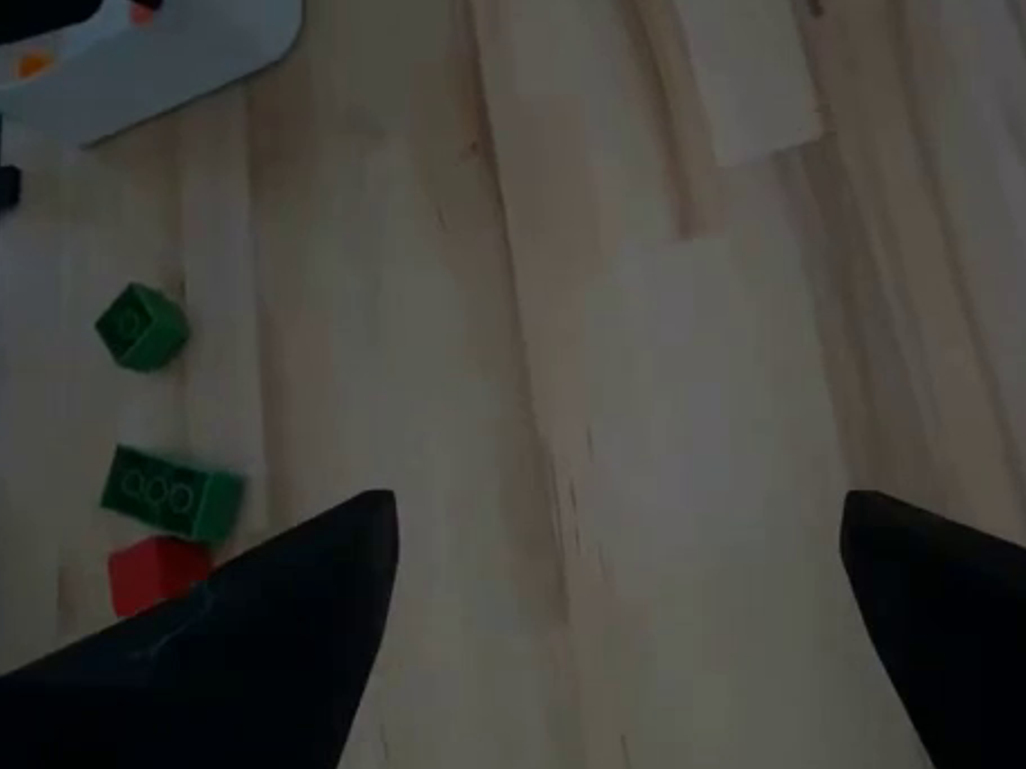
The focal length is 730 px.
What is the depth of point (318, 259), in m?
0.357
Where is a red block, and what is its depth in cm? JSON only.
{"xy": [160, 567], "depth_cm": 31.9}
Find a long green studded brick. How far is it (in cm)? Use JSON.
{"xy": [176, 495], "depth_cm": 33.0}
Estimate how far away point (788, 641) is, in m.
0.251
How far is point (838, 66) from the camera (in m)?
0.283
